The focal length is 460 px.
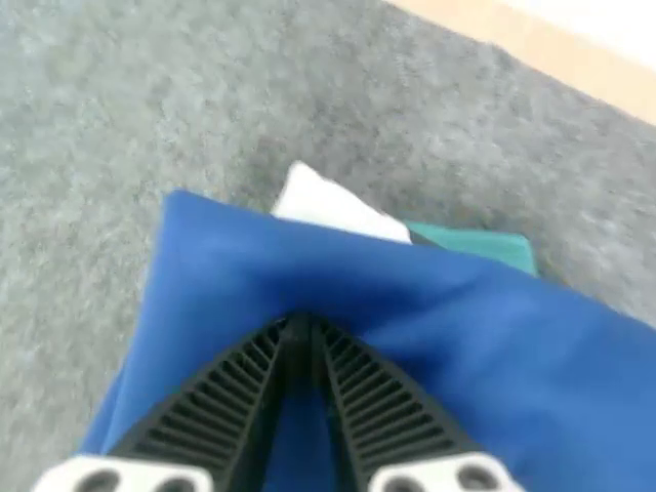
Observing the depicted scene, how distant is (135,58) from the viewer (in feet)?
0.81

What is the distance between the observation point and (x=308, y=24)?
242 mm

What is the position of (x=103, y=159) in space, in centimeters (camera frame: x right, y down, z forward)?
(-11.5, -4.3, 22.8)

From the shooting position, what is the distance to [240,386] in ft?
0.32

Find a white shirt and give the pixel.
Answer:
[329,205]

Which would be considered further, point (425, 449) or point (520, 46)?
point (520, 46)

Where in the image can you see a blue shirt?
(410, 308)

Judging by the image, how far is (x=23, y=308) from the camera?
0.686 ft

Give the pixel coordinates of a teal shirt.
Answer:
(477, 248)

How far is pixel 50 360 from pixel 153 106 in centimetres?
13.0

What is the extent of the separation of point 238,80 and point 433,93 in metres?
0.10

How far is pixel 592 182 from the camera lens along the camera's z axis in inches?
7.88

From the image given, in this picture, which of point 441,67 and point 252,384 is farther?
point 441,67

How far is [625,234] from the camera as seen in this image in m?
0.19

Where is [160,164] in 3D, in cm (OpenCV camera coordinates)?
(-8.5, -4.0, 22.4)

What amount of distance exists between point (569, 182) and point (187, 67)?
195 mm

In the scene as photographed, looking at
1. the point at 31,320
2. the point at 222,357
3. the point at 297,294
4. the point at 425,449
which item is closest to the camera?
the point at 425,449

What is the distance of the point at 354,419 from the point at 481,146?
0.16 meters

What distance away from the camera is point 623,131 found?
0.21 m

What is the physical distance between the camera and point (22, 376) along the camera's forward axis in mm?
199
